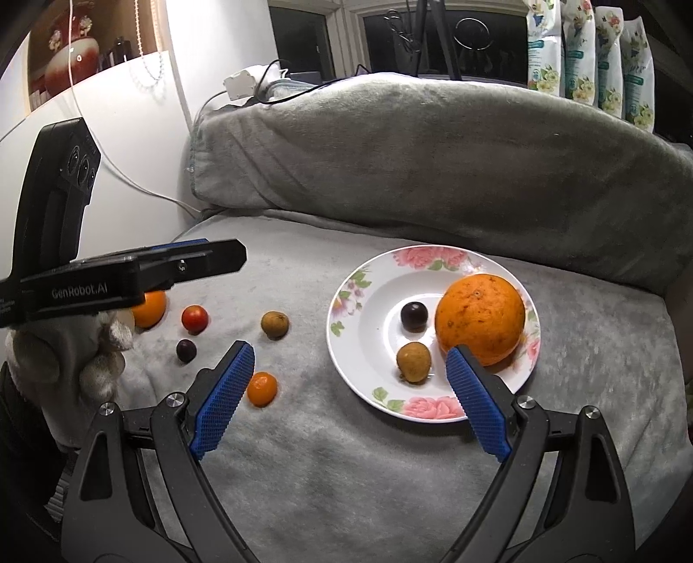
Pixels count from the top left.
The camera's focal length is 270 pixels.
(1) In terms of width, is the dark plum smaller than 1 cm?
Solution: No
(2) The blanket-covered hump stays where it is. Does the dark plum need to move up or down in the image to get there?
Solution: Up
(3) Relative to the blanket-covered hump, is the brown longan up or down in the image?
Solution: Down
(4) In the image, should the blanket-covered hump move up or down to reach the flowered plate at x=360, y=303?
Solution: Down
